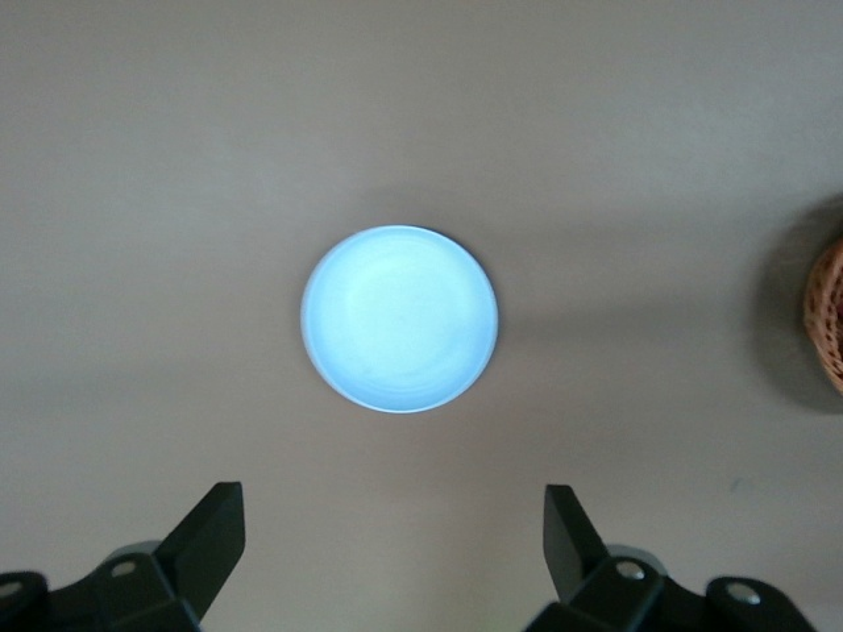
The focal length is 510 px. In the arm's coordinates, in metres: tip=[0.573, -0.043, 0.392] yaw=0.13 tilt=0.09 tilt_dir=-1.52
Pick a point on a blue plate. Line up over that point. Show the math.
Blue plate: at (399, 308)
Where the gripper would land: (418, 317)
Error right in the image ≈ -0.020 m
Error up in the image ≈ 0.009 m
Image right, in the arm's axes = (cos(yaw), sin(yaw)) = (cos(0.13), sin(0.13)) = (0.992, 0.130)
Image up, in the arm's axes = (-sin(yaw), cos(yaw)) = (-0.130, 0.992)
Move = error right × image right + error up × image up = -0.020 × (0.992, 0.130) + 0.009 × (-0.130, 0.992) = (-0.021, 0.006) m
Goal = tip + move = (0.573, -0.043) + (-0.021, 0.006) = (0.552, -0.037) m
Distance to move = √((-0.021)² + 0.006²) = 0.022 m
Lined up to begin with (within 0.02 m)? 0.022 ≥ 0.02, so no
